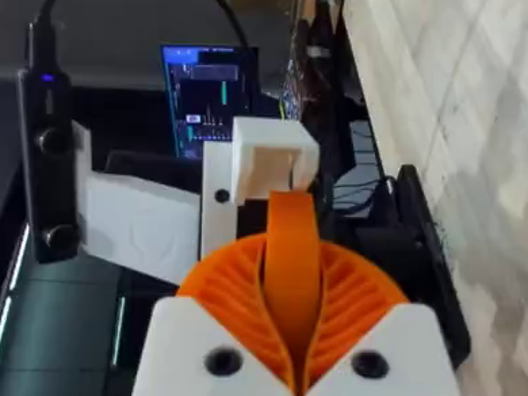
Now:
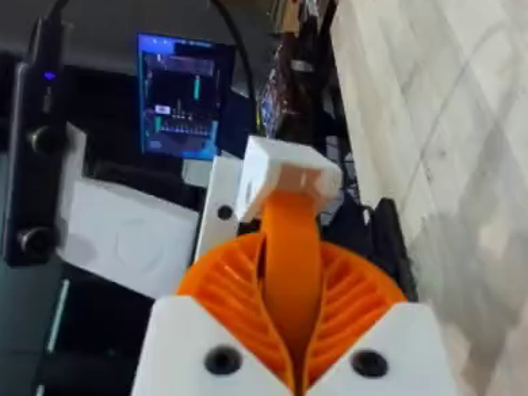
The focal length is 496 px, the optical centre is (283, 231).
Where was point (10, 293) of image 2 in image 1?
[71, 313]
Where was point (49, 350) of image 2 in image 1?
[113, 365]
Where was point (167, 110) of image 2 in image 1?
[197, 119]
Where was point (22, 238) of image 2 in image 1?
[46, 235]
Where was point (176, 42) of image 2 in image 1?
[200, 51]
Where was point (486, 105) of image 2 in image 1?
[493, 51]
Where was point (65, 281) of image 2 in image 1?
[122, 298]
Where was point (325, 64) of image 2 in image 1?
[342, 48]
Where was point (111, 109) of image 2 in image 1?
[148, 126]
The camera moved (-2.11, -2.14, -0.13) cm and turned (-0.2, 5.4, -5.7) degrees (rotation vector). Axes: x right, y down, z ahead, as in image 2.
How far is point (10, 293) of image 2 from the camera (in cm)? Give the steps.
In image 1: (71, 313)
Lens distortion: small
Corrected for the turn = (71, 313) rotated by (0.2, -5.4, 5.7) degrees = (6, 290)
Disparity in x = 6 - 10 = -4 px, too small to triangulate
Estimated depth ≈ 372.7 cm
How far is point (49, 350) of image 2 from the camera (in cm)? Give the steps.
In image 1: (113, 365)
Lens distortion: small
Corrected for the turn = (113, 365) rotated by (0.2, -5.4, 5.7) degrees = (46, 348)
Disparity in x = 46 - 49 = -3 px, too small to triangulate
Estimated depth ≈ 367.1 cm
